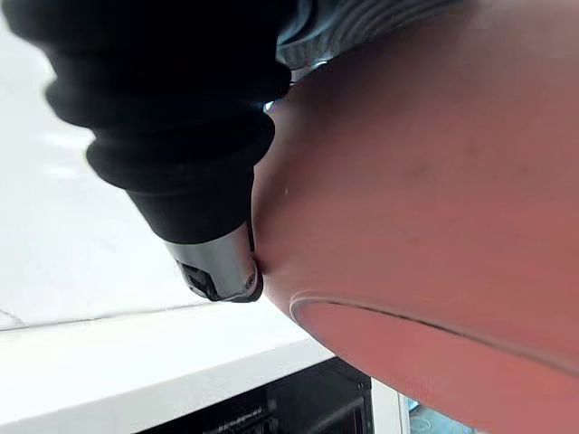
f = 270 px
> depth from camera for the surface at column 482, row 394
Give it in inches. Answer in JSON.
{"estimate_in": 3.1}
> Could you work out the distance between the surface at column 342, row 155 and the surface at column 350, row 173, in inches? Answer in JSON.
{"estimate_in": 0.2}
> I'm trying to tell which is farther from the camera, the surface at column 467, row 418 or the surface at column 350, row 173. Answer in JSON.
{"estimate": "surface at column 467, row 418"}
> How far from the surface at column 407, row 263 is the surface at column 482, row 394, in inches? Answer in JSON.
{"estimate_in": 2.1}
